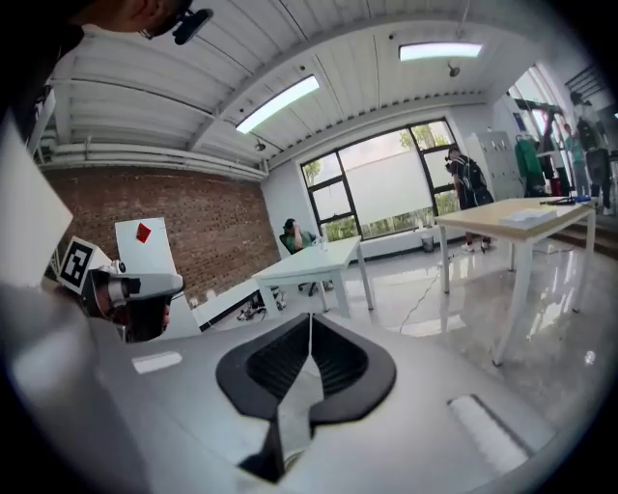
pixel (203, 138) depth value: 5.0 feet
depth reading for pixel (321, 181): 10.5 feet
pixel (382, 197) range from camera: 9.1 feet
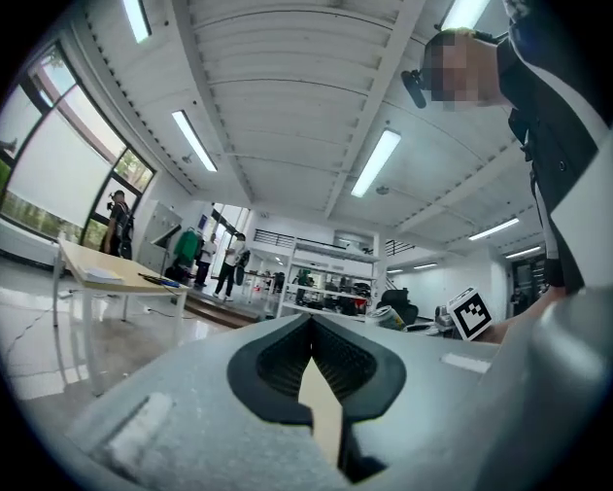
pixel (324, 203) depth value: 10.5 feet
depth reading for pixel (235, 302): 10.3 feet
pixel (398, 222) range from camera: 10.5 feet
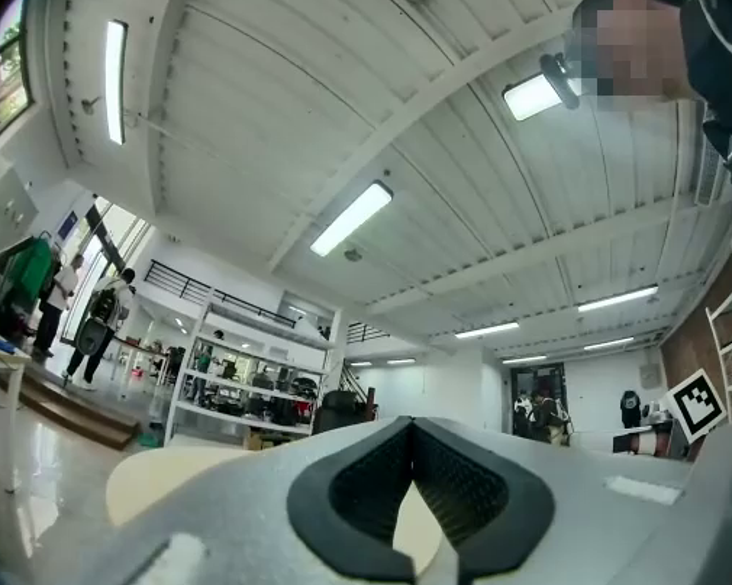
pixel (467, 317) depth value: 12.9 feet
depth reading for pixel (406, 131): 4.7 feet
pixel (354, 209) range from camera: 5.8 feet
